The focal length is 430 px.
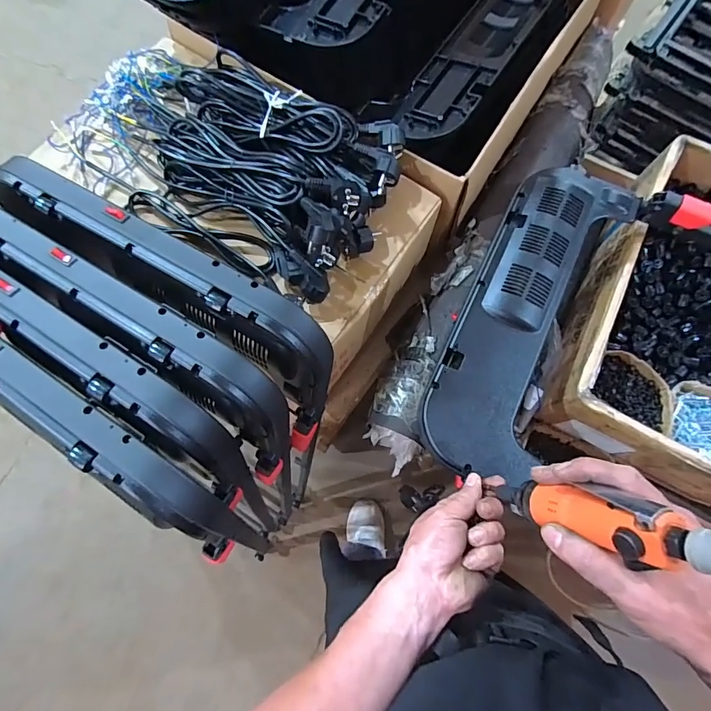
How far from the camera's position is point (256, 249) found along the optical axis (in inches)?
23.70

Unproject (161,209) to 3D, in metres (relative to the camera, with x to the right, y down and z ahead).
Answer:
(-0.277, -0.209, 0.593)

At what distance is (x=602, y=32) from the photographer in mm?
767

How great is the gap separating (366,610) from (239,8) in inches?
30.28

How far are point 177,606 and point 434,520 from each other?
1.219 m

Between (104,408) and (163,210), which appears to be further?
(163,210)

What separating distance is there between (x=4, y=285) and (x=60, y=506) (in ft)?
4.124

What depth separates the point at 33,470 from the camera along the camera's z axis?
1.398 m

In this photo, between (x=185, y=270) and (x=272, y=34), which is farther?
(x=272, y=34)

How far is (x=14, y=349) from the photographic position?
427mm

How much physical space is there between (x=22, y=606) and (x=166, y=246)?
4.893ft

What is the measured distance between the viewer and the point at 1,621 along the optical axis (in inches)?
51.82

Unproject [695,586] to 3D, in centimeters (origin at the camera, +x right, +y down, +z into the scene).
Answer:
(23.0, 15.6, 29.9)

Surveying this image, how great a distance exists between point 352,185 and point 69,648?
5.277 ft

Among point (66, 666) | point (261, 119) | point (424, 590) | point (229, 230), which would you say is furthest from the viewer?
point (66, 666)

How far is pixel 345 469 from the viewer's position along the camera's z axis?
1392 millimetres

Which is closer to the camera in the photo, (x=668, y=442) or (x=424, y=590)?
(x=424, y=590)

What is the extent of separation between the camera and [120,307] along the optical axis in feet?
1.437

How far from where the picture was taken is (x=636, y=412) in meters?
0.709

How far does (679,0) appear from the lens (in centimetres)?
134.3

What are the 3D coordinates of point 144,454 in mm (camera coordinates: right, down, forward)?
(-202, 94, 409)

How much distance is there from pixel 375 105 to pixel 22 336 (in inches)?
22.98

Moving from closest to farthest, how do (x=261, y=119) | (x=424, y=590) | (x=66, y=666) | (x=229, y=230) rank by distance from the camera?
(x=424, y=590) → (x=261, y=119) → (x=229, y=230) → (x=66, y=666)
